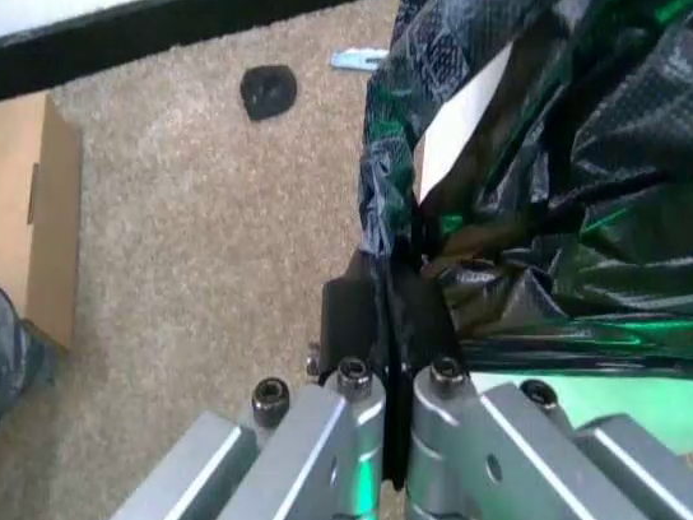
Of the spot at 74,351 and the spot at 46,367, which sits deeper in the scene? -> spot at 74,351
When you look at this picture and think about how far things are from the camera, which would you say is nearer, the spot at 336,133 or the spot at 409,126? -> spot at 409,126
How much further away from here is the spot at 349,50 than the spot at 105,477, in centimetres? Leave out the unit. -> 15.7
From the camera, how far is the spot at 422,119, in centimetres? Leave out the unit. -> 11.8
Please compute the straight-line distance between the spot at 74,351 and the spot at 46,367. (Unit: centimetres) Leave out the unit. -> 7.8
